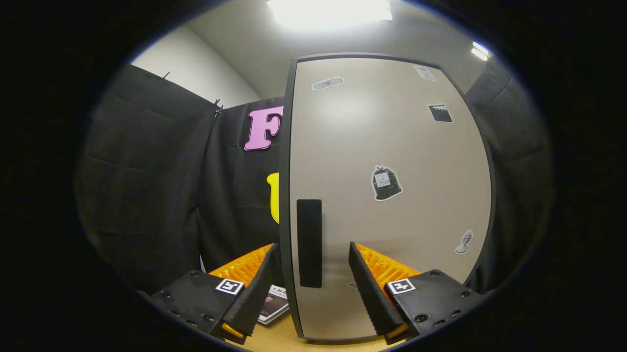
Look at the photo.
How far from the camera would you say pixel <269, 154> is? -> 0.578 m
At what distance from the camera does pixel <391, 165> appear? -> 0.166 m
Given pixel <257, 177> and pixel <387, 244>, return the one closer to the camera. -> Pixel <387, 244>
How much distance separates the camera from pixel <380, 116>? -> 0.180 m
